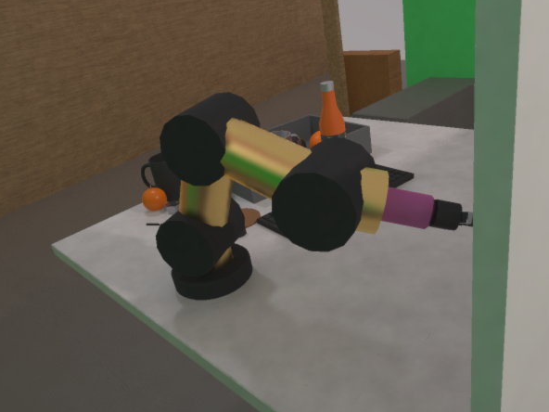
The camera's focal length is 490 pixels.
What distance separates pixel <546, 34> from the camera?
230 millimeters
How much distance lies between pixel <300, 354> and pixel <227, 268>, point to point?
229 millimeters
what depth is pixel <369, 109> at
2323 millimeters
What distance separates pixel <249, 192> from the camera?
1155 millimeters
the depth at pixel <281, 184>?
592 millimeters
Does pixel <227, 268> fall at a range of less than 1400 millimeters from the camera?
yep
How far is it from pixel <369, 109> over to pixel <546, 34>?
2150 millimeters
Estimate the distance from the camera to pixel <238, 218>.
863 millimeters
